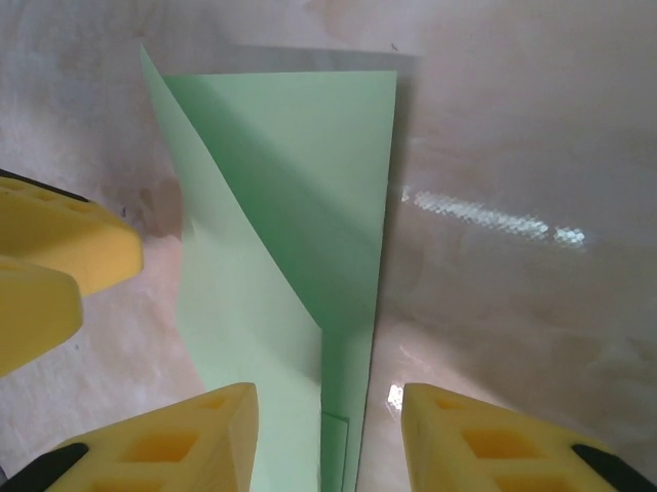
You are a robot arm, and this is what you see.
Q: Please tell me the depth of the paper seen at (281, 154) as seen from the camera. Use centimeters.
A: approx. 13 cm
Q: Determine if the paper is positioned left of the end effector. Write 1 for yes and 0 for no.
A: 1
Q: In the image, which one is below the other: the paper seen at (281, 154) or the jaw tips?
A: the jaw tips
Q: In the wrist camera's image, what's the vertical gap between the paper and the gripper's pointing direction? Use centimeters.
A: 4 cm up
